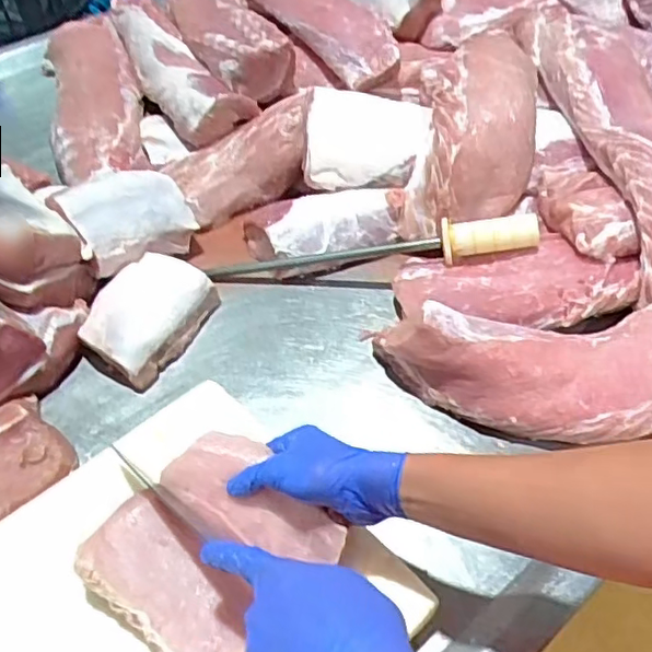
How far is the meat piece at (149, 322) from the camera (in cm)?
74.4
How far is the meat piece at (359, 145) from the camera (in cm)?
85.3
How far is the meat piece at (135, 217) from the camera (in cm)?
80.1
